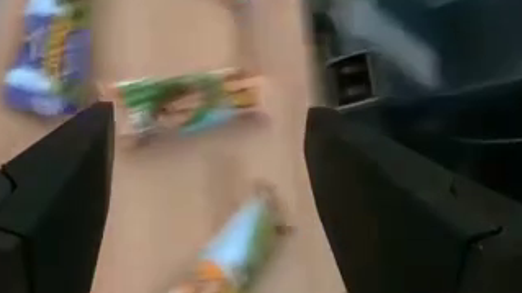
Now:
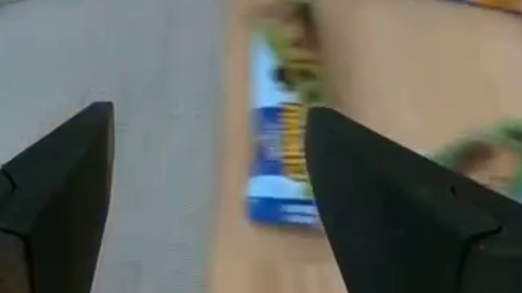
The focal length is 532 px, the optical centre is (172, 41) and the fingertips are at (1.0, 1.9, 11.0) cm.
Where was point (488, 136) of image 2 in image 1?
[189, 81]
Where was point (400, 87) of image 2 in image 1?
[138, 27]
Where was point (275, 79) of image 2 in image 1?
out of view
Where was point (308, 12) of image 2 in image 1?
out of view
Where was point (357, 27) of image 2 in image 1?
out of view
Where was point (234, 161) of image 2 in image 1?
out of view
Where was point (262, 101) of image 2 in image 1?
[36, 8]
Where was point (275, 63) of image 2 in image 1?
out of view
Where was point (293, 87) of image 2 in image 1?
[64, 3]
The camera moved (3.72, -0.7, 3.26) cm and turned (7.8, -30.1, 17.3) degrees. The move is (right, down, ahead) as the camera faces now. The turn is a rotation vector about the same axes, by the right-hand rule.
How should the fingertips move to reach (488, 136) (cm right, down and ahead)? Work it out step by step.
In image 1: (189, 81)
Lens distortion: too large to triangulate
Depth ≈ 23.4 cm
Right of the camera ≈ 14.1 cm
Down from the camera ≈ 4.3 cm
Offset = (right, down, depth) - fingertips = (14.1, 4.3, 23.4) - (1.0, 1.9, 11.0) = (13.1, 2.4, 12.4) cm
If I closed now, would that point be between the fingertips? no
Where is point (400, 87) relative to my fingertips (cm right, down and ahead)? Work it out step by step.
In image 1: (138, 27)
Lens distortion: small
Without the rotation = (138, 27) rotated by (-7.8, 30.1, -17.3) degrees = (442, 68)
Parallax in x = 442 - 400 = 42 px
Pixels from centre = 442 - 172 = 270 px
Depth = (focal length × move right - pixels from centre × move ahead) / parallax = (532 × 3.72 - 270 × 3.26) / 42 = (1979.04 - 880.2) / 42 = 1098.84 / 42 = 26.2 cm
Right of the camera = (x - centre x) × depth / focal length = (400 - 172) × 26.2 / 532 = 11.2 cm
Down from the camera = (y - centre y) × depth / focal length = (87 - 41) × 26.2 / 532 = 2.3 cm
Offset = (right, down, depth) - fingertips = (11.2, 2.3, 26.2) - (1.0, 1.9, 11.0) = (10.2, 0.4, 15.2) cm
If I closed now, would that point be between the fingertips? no
